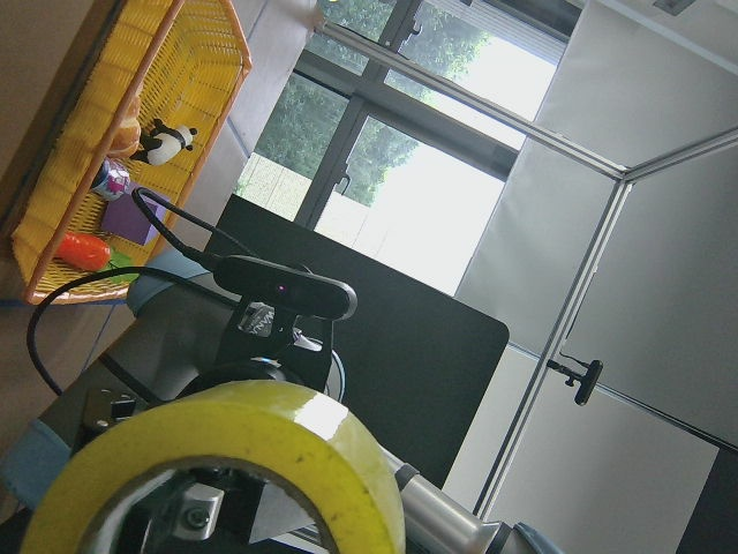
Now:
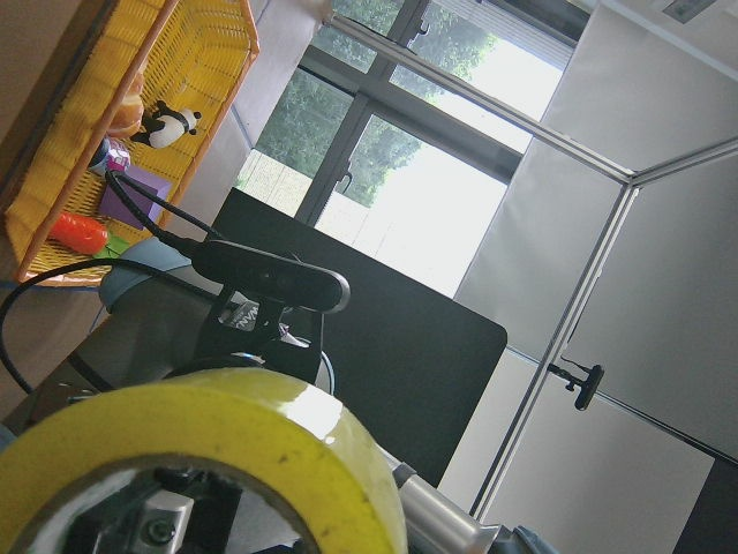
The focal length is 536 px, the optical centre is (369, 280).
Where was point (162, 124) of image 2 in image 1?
[159, 142]
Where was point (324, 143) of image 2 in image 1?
[322, 144]
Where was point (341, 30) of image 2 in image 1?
[333, 37]
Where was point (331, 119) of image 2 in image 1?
[328, 120]
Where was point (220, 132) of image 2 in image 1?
[217, 144]
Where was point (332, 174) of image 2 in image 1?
[331, 175]
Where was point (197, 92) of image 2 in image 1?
[193, 109]
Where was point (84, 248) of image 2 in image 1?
[88, 265]
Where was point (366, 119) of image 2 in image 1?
[362, 120]
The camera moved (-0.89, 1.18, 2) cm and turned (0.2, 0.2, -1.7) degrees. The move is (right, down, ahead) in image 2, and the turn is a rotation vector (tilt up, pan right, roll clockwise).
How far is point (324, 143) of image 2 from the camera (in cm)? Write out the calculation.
Match in image 1: (322, 144)
Lens distortion: small
With the camera's turn undone = (322, 144) rotated by (-0.2, -0.2, 1.7) degrees = (324, 145)
Shift in y = 145 − 143 = 2 px, too small to triangulate
Estimated depth ≈ 278.4 cm
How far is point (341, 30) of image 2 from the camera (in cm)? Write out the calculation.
Match in image 1: (333, 37)
Lens distortion: small
With the camera's turn undone = (333, 37) rotated by (-0.2, -0.2, 1.7) degrees = (338, 38)
Shift in y = 38 − 30 = 8 px, too small to triangulate
Estimated depth ≈ 133.3 cm
